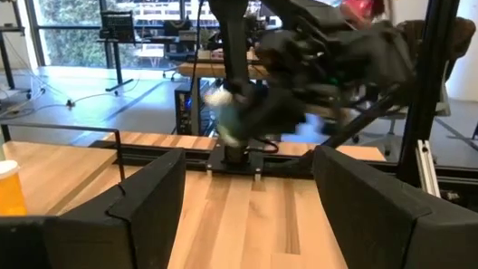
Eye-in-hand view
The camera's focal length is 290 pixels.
The lateral shift required before the jaws line up with the white cap at (3, 168) is 22.3 cm left.
The fingertips would draw even with the white cap at (3, 168) after a forward move of 14.8 cm.
